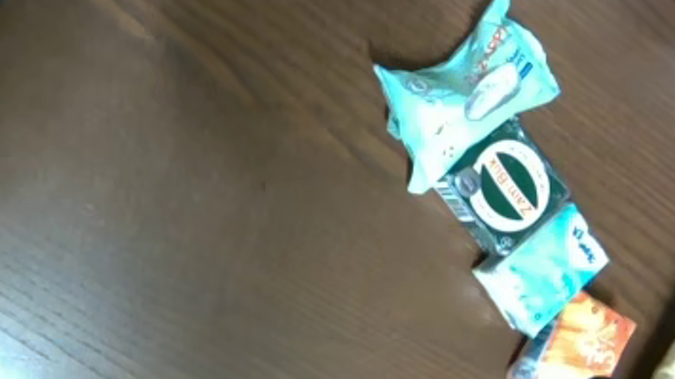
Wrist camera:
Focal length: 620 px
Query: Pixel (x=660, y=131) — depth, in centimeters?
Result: 46.0 cm
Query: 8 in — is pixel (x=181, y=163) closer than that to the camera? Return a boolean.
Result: False
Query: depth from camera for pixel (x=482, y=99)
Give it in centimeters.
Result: 37.2 cm
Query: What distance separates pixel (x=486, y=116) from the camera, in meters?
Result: 0.376 m
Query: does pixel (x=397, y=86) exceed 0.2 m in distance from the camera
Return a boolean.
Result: True
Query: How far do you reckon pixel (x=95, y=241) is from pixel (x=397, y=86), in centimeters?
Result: 19.3 cm
